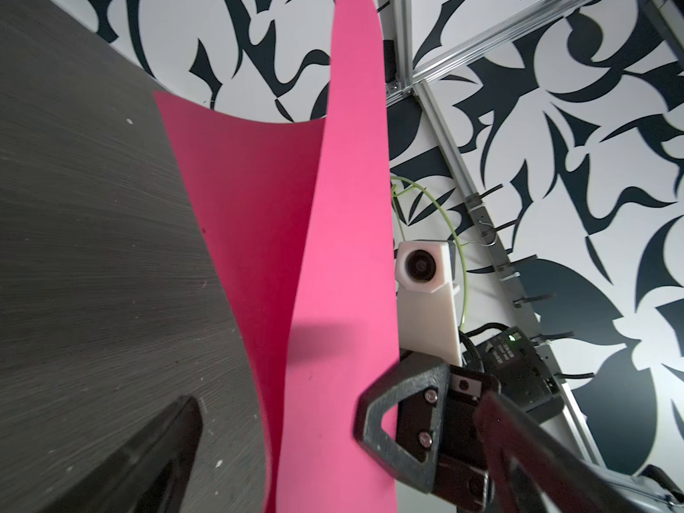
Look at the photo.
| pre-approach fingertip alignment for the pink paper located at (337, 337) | 0.1 cm to the right, then 1.4 cm up |
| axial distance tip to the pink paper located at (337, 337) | 1.8 cm |
